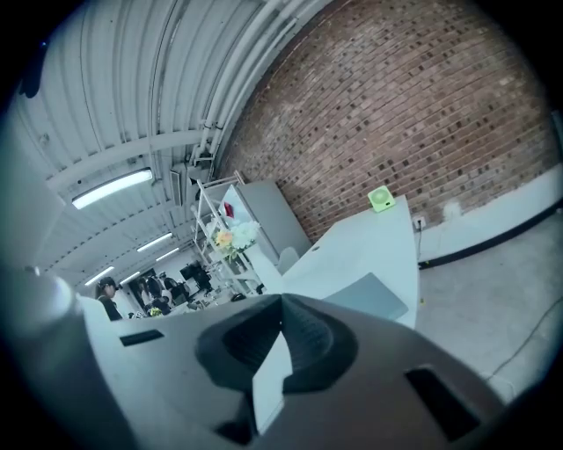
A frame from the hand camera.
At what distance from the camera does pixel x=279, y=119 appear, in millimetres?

Somewhere near 1225mm.

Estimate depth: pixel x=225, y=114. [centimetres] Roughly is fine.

Looks like 133cm.

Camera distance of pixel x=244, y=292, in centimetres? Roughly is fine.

It's about 226cm away.

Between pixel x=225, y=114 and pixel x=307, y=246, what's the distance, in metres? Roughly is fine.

roughly 1.96m

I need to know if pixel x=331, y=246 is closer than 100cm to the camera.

yes

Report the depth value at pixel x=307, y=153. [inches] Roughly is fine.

Approximately 48in.

